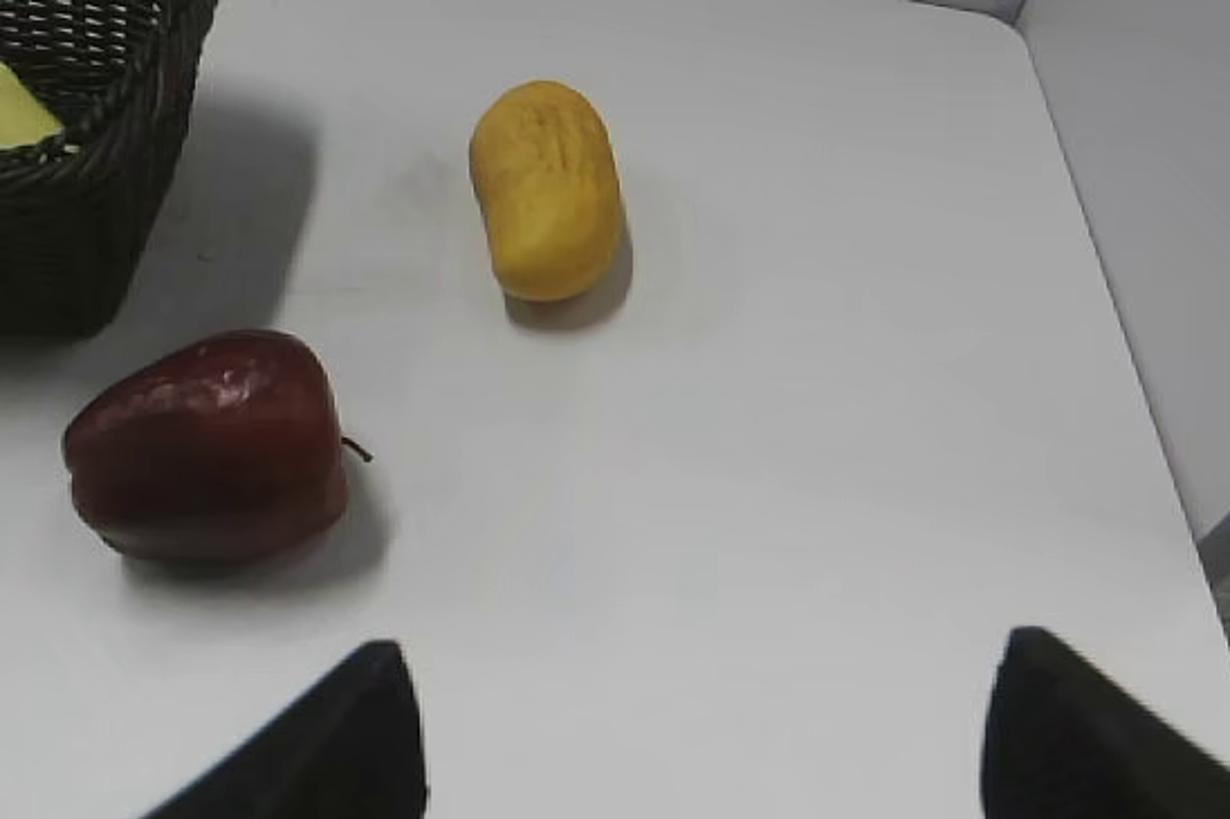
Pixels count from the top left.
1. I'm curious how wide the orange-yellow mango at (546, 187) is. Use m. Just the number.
0.064
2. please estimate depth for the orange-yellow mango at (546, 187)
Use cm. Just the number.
47.5
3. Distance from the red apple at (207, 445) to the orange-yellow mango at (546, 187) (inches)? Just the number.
7.6
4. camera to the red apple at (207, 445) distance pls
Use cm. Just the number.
34.8
